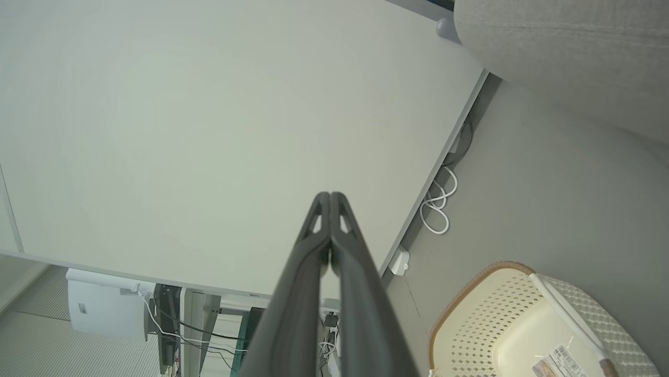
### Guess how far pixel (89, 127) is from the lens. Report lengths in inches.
Pixel (89, 127) is at a depth of 23.3in.

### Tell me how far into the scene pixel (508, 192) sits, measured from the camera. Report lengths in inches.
In this image, the depth of pixel (508, 192) is roughly 22.7in.

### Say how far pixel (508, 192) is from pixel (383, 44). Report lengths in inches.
Measured point to point, pixel (508, 192) and pixel (383, 44) are 17.3in apart.

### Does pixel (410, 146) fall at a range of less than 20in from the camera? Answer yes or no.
no

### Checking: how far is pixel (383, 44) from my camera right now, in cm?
From the viewpoint of this photo, pixel (383, 44) is 57.5cm away.

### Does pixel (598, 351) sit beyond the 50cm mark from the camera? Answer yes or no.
no

